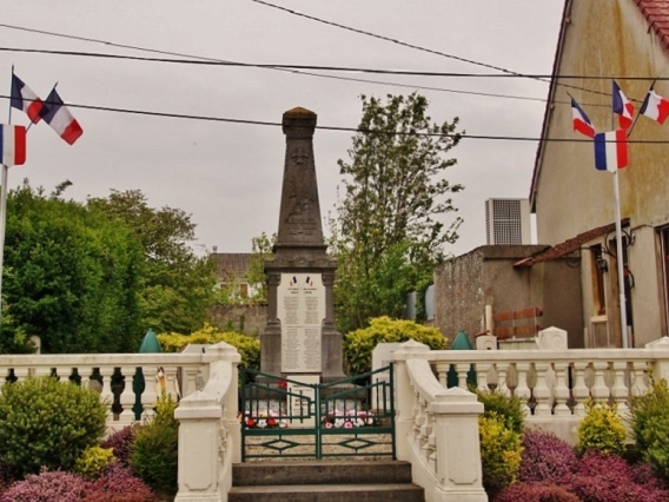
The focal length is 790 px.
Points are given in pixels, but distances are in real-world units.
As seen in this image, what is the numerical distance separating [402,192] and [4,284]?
663 inches

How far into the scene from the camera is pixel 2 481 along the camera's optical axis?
27.2 feet

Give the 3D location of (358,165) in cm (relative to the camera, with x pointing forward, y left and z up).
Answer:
(2809, -85, 303)

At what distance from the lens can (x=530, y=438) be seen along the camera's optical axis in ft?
31.0

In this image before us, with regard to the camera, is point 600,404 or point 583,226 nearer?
point 600,404

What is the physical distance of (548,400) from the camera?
33.5 ft

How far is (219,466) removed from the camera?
8.13 meters

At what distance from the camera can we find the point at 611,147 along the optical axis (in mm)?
14083

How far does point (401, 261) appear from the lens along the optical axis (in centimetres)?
2668

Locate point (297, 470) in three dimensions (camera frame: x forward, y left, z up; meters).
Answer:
(9.10, 0.43, -2.53)

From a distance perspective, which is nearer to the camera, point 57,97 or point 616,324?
point 57,97

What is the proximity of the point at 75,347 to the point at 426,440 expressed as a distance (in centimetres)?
910

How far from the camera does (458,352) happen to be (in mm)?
10248

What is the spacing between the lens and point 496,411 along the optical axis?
928cm

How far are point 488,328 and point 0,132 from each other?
516 inches

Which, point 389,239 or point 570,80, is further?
point 389,239

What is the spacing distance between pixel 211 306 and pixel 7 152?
25252mm

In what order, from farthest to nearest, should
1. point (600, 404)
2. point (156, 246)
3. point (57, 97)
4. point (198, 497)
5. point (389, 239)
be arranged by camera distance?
point (156, 246) > point (389, 239) > point (57, 97) > point (600, 404) > point (198, 497)

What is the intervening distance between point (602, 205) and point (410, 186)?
35.1 ft

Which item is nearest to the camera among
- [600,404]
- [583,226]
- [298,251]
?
[600,404]

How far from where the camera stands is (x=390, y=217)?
28.3 m

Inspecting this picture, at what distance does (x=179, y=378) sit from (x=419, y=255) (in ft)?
57.9

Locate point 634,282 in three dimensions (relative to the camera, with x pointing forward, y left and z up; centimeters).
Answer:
(1633, -608, -63)
